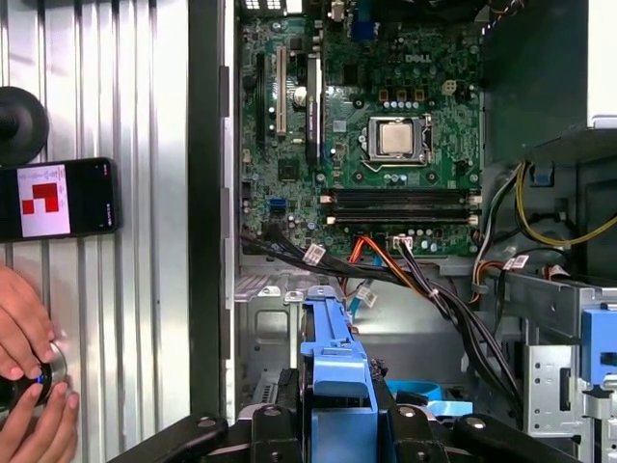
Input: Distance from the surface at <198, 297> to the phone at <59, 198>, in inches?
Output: I get 10.3 in.
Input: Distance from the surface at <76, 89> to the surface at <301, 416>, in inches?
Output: I get 16.8 in.
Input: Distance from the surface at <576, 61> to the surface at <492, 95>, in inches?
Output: I get 4.9 in.
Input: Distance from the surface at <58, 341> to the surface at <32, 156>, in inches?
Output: I get 7.9 in.
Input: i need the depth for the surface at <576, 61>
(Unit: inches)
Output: I'd estimate 10.2 in.
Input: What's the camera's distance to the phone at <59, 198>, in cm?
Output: It's roughly 39.3 cm from the lens.
